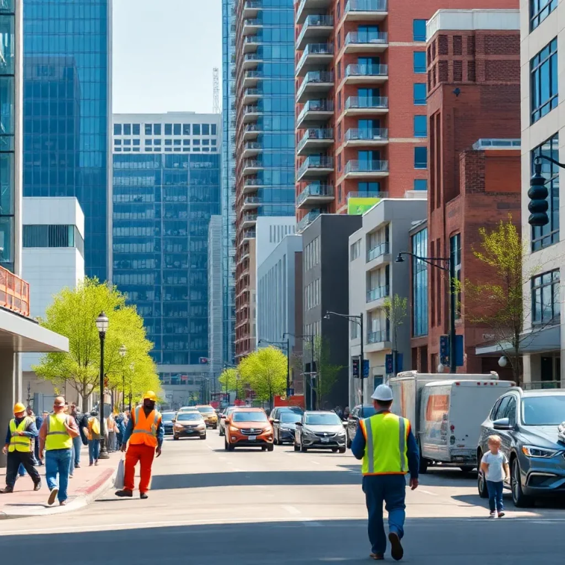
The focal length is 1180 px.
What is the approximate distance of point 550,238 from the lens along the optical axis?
147 feet

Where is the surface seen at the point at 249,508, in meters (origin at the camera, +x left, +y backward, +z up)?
(0.52, -18.52, -3.56)

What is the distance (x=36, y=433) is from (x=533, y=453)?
1081cm

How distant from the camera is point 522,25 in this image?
48.8 metres

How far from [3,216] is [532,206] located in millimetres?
26063

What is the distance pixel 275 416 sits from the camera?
184ft

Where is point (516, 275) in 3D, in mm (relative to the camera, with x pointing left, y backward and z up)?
(-8627, -43375, 254)

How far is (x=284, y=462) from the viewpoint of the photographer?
3538 centimetres

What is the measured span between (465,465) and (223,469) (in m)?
6.52

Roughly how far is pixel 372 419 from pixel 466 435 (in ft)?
53.1

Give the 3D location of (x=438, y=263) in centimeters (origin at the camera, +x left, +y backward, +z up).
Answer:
(-860, -6475, 105)

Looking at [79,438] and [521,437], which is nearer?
[521,437]

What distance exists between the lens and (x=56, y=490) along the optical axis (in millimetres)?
19906

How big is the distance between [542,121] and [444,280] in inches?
756

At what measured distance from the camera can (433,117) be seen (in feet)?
220

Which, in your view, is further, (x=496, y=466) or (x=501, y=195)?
(x=501, y=195)

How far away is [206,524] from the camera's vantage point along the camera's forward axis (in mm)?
15711

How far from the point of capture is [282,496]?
845 inches

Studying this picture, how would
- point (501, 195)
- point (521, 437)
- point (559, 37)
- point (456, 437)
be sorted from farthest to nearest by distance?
point (501, 195)
point (559, 37)
point (456, 437)
point (521, 437)

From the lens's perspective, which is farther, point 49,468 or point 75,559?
point 49,468

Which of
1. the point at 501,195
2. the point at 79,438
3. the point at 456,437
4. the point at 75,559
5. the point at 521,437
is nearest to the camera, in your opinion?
the point at 75,559

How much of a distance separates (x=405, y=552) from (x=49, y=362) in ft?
204

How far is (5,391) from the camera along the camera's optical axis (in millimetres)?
36500
